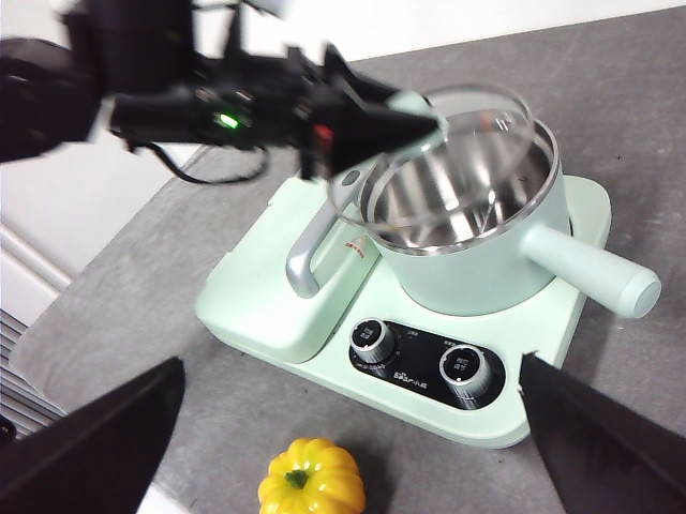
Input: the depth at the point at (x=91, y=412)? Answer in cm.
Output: 9.2
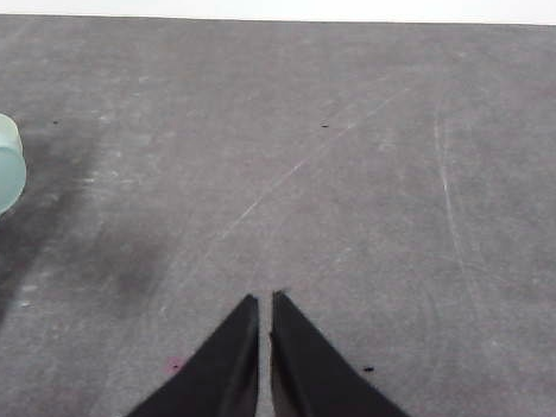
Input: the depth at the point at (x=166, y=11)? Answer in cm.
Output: 65.5
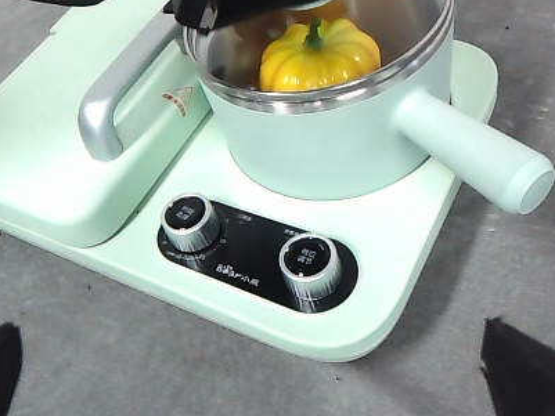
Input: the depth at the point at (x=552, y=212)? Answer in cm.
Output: 41.5
